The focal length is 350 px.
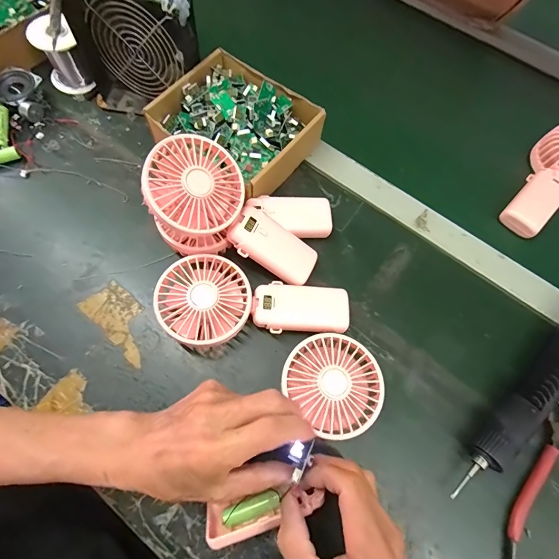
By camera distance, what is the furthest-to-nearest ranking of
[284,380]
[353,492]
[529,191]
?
[529,191], [284,380], [353,492]

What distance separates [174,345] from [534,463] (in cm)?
35.7

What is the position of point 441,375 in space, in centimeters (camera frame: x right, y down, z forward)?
(16.4, 9.8, 35.1)

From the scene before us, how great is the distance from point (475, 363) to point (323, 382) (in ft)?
0.56

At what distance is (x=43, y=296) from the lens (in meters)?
0.36

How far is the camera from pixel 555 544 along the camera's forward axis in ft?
1.00

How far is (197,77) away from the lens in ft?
1.36

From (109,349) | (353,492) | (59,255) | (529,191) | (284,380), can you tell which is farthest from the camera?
(529,191)

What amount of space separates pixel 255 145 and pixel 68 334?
0.28 m

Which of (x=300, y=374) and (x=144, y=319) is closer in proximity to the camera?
(x=300, y=374)

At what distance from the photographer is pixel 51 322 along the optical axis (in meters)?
0.35

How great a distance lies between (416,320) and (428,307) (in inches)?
0.85

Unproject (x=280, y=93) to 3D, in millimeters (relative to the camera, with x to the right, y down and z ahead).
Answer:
(1, -220, 411)

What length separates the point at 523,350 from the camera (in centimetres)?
35.5

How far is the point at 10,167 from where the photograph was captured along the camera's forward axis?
409 millimetres

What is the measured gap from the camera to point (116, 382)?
331 millimetres

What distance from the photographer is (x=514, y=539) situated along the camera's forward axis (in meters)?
0.29

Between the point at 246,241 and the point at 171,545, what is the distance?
26.8 cm

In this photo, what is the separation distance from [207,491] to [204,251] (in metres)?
0.21

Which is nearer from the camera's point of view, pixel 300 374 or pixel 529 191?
pixel 300 374

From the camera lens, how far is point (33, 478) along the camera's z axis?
9.93 inches

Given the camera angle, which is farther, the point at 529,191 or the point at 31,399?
the point at 529,191

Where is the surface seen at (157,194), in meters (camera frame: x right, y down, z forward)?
(-0.103, -0.072, 0.291)
